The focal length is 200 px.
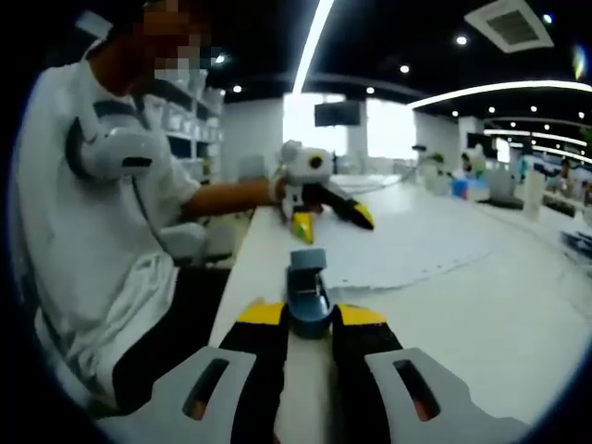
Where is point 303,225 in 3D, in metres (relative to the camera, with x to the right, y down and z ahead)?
(-0.004, 0.013, 0.257)

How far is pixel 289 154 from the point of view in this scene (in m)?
0.322

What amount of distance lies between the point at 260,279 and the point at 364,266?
0.101 m

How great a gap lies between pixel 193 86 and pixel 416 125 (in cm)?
514.7

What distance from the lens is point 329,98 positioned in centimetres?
419.2

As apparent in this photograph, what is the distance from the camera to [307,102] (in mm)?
4188

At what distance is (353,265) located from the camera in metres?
0.187

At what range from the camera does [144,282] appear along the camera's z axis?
232 millimetres

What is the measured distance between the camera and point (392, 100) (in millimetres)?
4228

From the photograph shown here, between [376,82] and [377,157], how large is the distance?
6.145 ft

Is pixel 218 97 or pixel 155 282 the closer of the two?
pixel 155 282

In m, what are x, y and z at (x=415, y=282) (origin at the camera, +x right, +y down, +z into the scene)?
(0.097, 0.060, 0.150)

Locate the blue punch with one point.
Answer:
(307,288)

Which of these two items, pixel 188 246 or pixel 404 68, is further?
pixel 404 68

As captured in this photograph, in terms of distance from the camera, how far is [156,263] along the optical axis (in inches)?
12.04

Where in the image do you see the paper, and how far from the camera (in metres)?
(407, 242), 0.230 metres

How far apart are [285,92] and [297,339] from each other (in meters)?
5.041

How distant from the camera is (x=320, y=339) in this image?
0.337 ft

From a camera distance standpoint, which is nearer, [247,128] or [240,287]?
[240,287]
